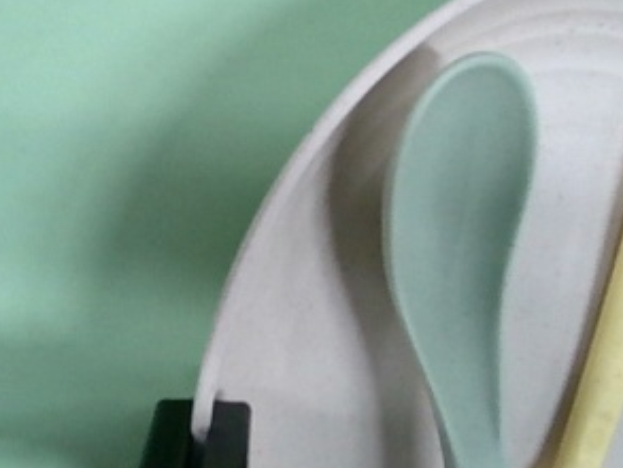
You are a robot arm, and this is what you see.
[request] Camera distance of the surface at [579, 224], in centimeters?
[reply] 20.1 cm
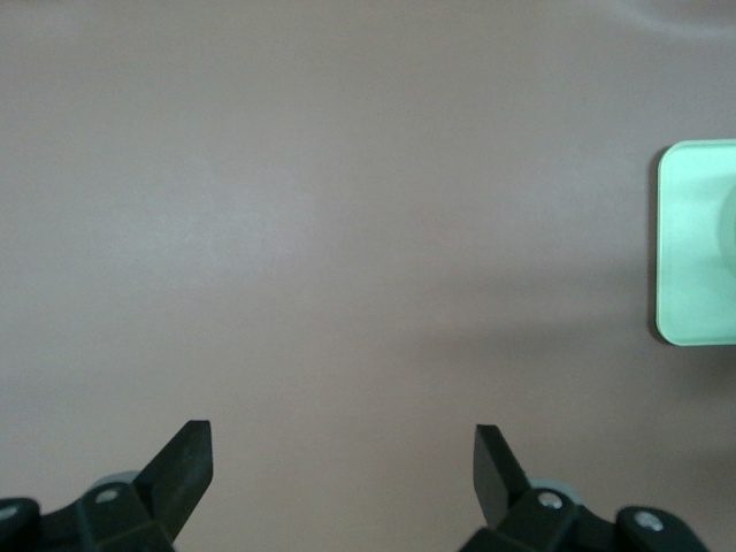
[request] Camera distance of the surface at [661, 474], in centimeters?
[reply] 60.1 cm
